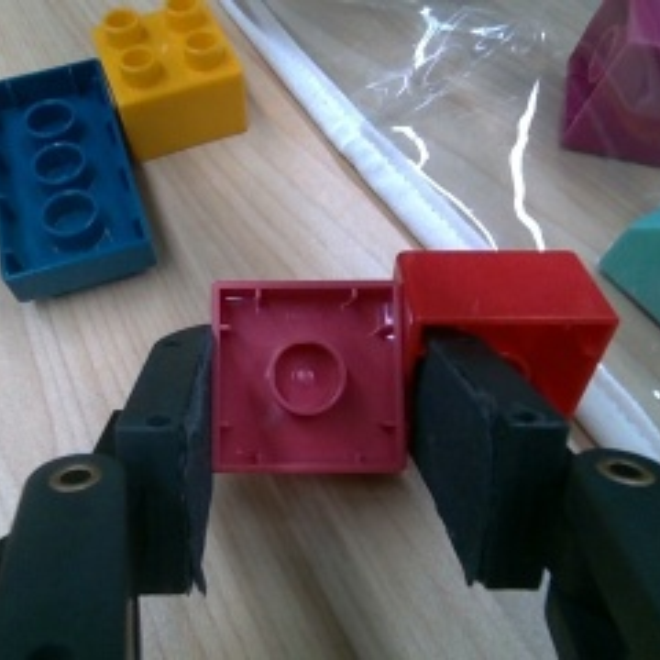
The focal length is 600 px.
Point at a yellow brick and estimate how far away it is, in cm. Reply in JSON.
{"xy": [171, 72], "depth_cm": 14.5}
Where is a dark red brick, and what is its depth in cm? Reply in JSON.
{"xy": [309, 375], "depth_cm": 9.4}
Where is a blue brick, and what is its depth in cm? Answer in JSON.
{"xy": [64, 174], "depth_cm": 14.4}
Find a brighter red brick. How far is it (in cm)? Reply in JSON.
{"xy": [507, 314], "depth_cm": 8.5}
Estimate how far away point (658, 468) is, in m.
0.065
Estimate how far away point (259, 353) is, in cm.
9.6
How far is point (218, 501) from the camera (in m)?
0.113
